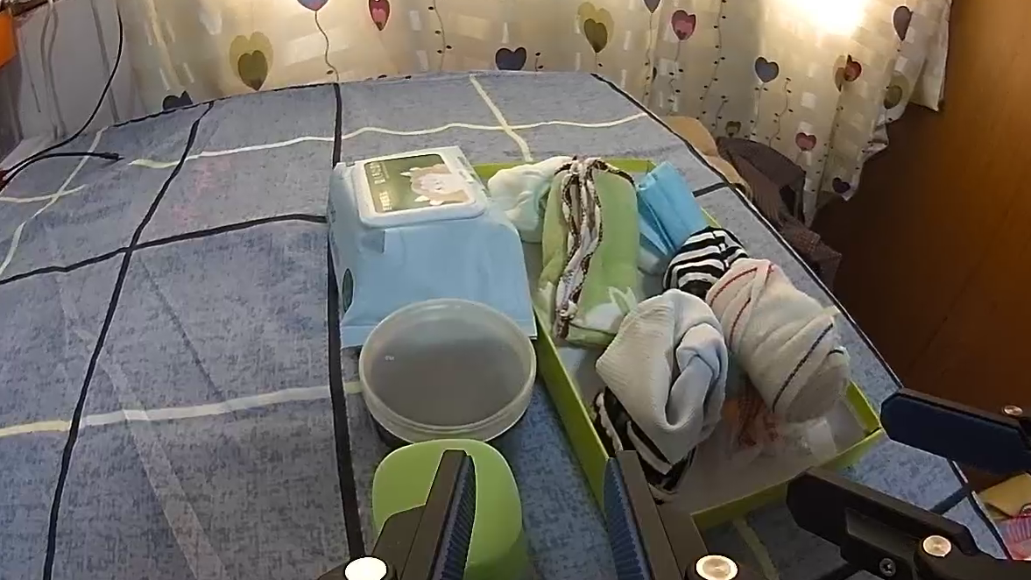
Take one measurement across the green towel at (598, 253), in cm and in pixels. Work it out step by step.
Real size ≈ 5.4 cm
Endpoints: (543, 253), (637, 253)
Size in pixels = 637 - 543 = 94 px
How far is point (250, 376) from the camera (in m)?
0.26
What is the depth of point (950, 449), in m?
0.13
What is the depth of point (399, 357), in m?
0.21
